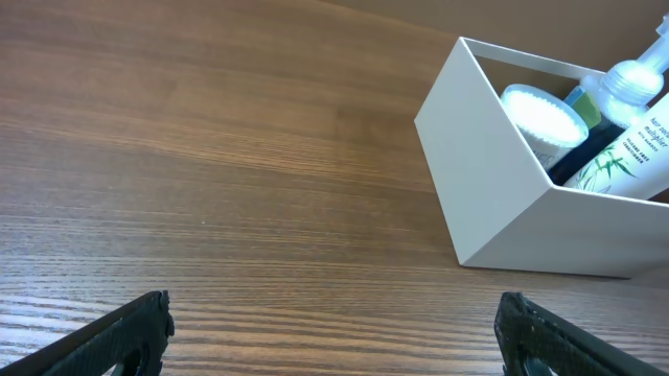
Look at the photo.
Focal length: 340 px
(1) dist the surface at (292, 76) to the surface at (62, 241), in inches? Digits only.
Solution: 10.4
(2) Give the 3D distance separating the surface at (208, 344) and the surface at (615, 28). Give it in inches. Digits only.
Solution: 31.5
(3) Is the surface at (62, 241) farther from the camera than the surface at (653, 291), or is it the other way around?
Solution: surface at (653, 291)
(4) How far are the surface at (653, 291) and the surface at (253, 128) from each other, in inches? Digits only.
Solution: 15.7
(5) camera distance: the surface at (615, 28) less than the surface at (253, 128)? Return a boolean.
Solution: false
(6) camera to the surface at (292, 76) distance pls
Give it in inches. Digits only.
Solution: 15.1
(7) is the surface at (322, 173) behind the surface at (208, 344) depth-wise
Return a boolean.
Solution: true
